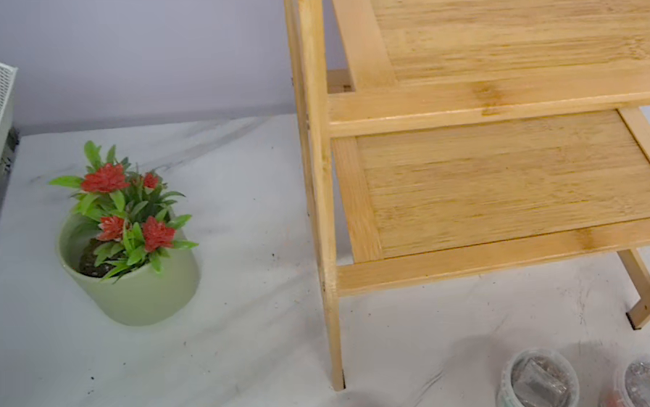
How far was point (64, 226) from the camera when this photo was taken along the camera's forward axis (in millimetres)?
492

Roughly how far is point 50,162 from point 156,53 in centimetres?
18.1

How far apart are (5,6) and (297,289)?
434 millimetres

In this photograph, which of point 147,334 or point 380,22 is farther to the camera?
point 147,334

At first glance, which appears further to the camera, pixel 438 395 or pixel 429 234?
pixel 438 395

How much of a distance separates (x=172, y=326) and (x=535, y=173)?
0.387 m

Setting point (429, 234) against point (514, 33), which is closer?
point (514, 33)

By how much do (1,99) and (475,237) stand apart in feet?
1.409

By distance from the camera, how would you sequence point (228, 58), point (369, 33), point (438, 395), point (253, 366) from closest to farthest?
point (369, 33) < point (438, 395) < point (253, 366) < point (228, 58)

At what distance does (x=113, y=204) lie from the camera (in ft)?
1.474

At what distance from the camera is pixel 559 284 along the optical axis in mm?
529

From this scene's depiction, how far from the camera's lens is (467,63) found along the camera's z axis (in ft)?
0.860

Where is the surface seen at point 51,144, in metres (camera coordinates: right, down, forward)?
(-0.335, -0.064, 0.701)

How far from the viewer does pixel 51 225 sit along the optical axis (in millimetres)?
619

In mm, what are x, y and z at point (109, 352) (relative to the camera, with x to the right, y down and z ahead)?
(-209, 141, 517)

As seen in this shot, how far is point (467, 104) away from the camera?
0.237 metres

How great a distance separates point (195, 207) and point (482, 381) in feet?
1.261

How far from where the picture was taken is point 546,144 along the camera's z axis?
42.5 centimetres

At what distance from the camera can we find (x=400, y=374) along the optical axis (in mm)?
478

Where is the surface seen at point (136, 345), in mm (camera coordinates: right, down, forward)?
(-184, 137, 520)

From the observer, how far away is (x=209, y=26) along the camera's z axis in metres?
0.662

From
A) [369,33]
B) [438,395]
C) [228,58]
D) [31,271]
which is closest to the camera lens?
[369,33]

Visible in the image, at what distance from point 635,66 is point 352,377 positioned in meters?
0.356
